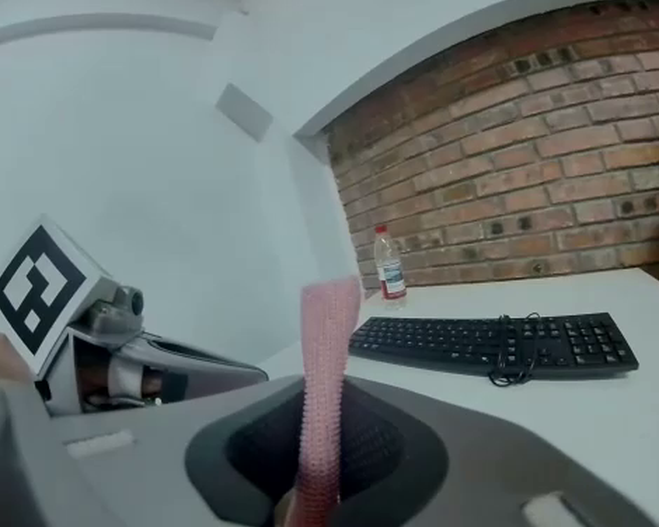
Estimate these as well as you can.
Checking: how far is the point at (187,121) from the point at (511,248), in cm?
114.3

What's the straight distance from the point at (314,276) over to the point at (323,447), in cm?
75.8

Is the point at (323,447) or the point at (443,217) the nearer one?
point at (323,447)

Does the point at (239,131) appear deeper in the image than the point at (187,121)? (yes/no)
yes

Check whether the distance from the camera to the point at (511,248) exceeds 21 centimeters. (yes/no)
yes

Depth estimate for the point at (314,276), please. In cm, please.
82.7

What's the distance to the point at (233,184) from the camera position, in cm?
71.2

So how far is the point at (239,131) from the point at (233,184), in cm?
25.0

